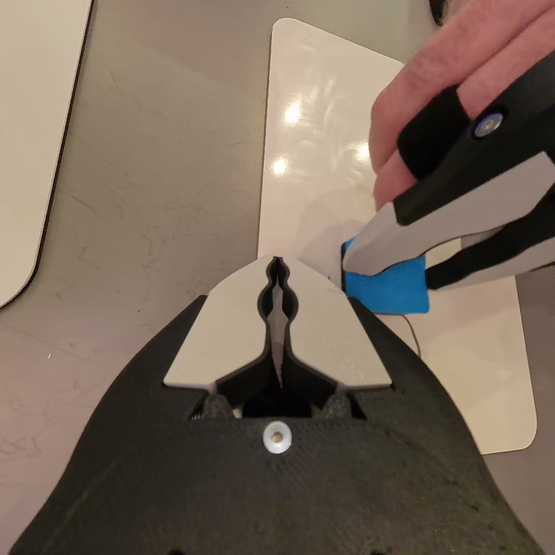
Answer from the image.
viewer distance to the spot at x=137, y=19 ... 0.15 m
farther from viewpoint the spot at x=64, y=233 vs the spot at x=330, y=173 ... the spot at x=330, y=173
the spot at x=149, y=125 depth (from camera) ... 0.14 m
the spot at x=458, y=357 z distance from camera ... 0.17 m
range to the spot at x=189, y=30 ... 0.16 m
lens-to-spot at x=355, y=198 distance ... 0.17 m
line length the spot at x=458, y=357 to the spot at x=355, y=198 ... 0.14 m
